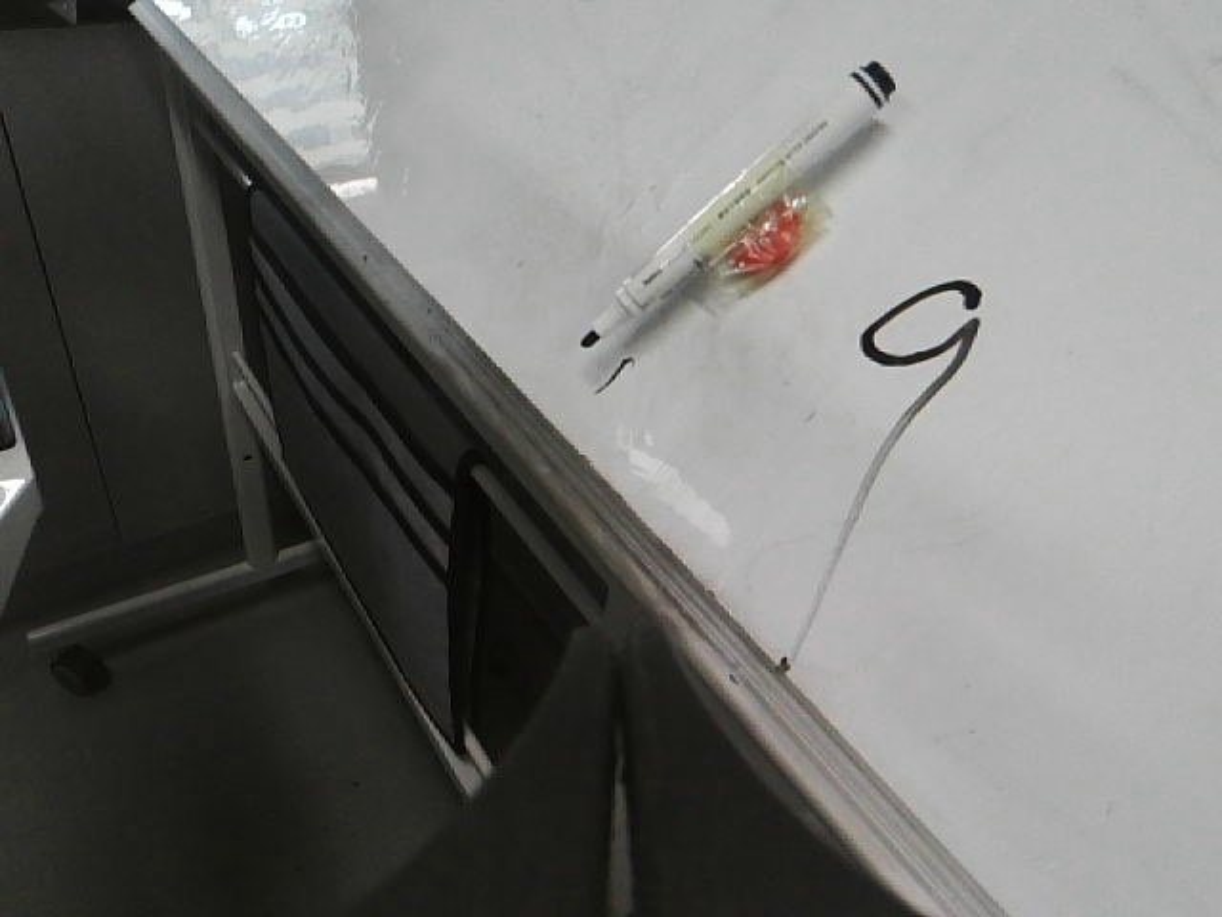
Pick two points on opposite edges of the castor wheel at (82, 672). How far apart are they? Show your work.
Physical span ≈ 6.7 cm
Endpoints: (62, 652), (99, 690)
Apparent span = √((99 − 62)² + (690 − 652)²) = 53 px
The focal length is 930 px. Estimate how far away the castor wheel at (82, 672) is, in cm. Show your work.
Depth = focal length × physical span ÷ apparent span = 930 × 6.7 ÷ 53 = 117.6 cm
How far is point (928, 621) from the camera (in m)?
0.26
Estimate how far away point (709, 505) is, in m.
0.32
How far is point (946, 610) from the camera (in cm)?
26.2
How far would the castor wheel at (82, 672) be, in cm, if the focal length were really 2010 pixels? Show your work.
Depth = focal length × physical span ÷ apparent span = 2010 × 6.7 ÷ 53 = 254.1 cm
